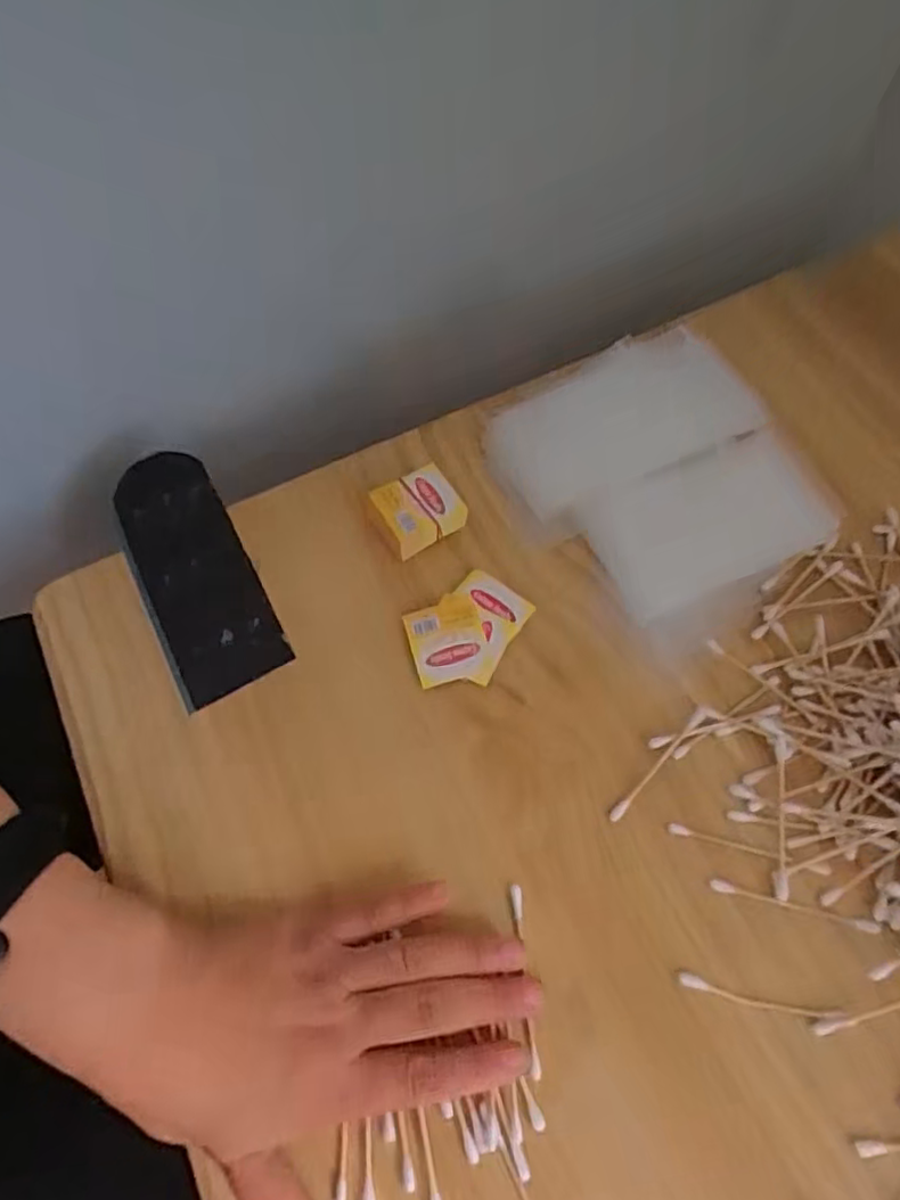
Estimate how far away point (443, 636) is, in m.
0.364
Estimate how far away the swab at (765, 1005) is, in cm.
29.0
